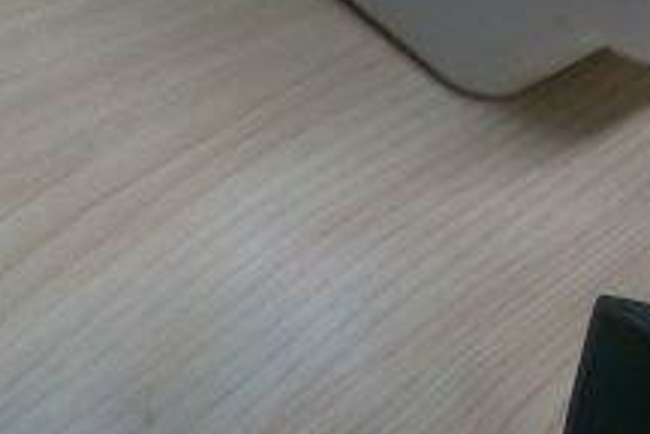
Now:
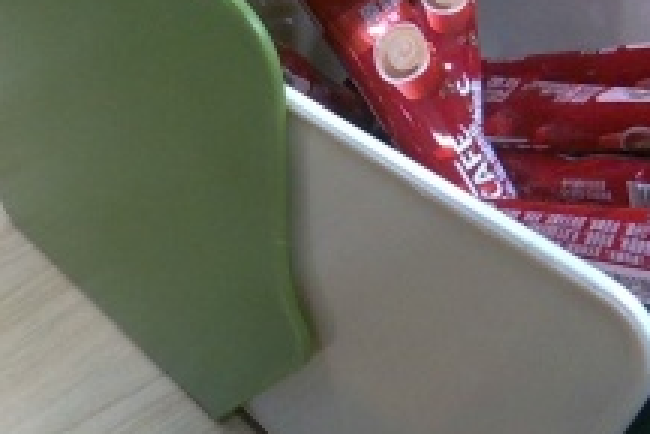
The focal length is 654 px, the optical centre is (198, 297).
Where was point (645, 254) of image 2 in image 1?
out of view
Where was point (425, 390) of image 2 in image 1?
out of view
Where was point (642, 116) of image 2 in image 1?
out of view
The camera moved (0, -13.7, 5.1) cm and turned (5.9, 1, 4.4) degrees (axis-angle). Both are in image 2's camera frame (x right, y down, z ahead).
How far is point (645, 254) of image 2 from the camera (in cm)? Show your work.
Match in image 1: out of view, so can't triangulate
Depth ≈ 11.9 cm
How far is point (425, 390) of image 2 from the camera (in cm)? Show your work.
Match in image 1: out of view, so can't triangulate
Depth ≈ 10.6 cm
